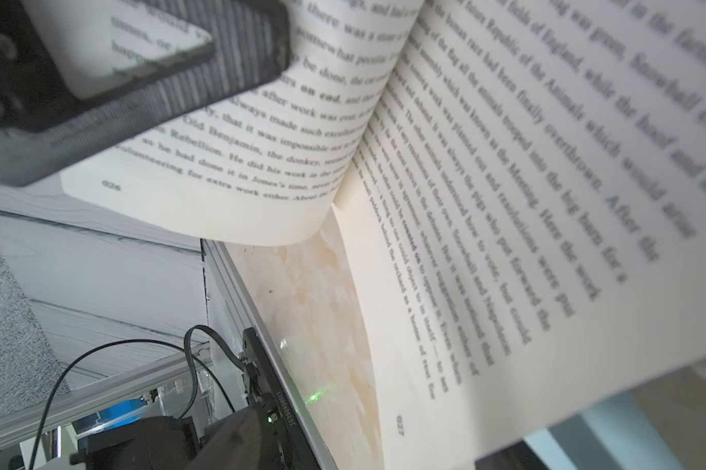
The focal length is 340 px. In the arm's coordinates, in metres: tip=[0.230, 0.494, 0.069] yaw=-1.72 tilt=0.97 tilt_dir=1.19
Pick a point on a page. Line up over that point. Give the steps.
Page: at (516, 213)
Where the gripper would land: (477, 348)
Error right in the picture ≈ 0.010 m
Error up in the picture ≈ 0.048 m
Picture right, in the arm's axes = (cos(yaw), sin(yaw)) = (cos(-1.72), sin(-1.72)) = (-0.149, -0.989)
Picture up, in the arm's axes = (-sin(yaw), cos(yaw)) = (0.989, -0.149)
Move = error right × picture right + error up × picture up = 0.010 × (-0.149, -0.989) + 0.048 × (0.989, -0.149) = (0.046, -0.017) m
New position = tip + move = (0.230, 0.494) + (0.046, -0.017) = (0.276, 0.477) m
Length of the move = √(0.046² + (-0.017)²) = 0.049 m
Lined up before the move (within 0.02 m)? 0.049 ≥ 0.02, so no
